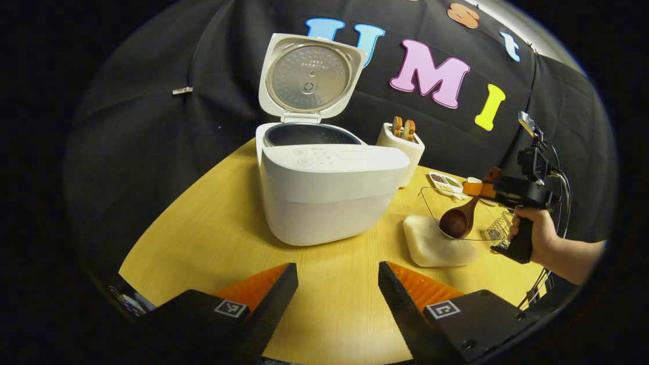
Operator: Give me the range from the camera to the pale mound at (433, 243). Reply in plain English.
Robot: Relative to the camera, the pale mound at (433, 243) sits at a depth of 31.2 centimetres.
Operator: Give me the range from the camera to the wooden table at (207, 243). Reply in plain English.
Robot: Relative to the camera, the wooden table at (207, 243) sits at a depth of 27.5 centimetres.
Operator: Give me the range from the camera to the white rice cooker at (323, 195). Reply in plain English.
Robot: Relative to the camera, the white rice cooker at (323, 195) sits at a depth of 22.6 centimetres.
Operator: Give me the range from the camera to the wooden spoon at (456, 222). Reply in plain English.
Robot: Relative to the camera, the wooden spoon at (456, 222) sits at a depth of 31.4 centimetres.
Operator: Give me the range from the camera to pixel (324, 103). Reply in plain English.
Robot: Relative to the camera, pixel (324, 103) sits at a depth of 45.6 centimetres.
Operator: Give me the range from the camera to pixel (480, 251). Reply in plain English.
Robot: Relative to the camera, pixel (480, 251) sits at a depth of 33.7 centimetres.
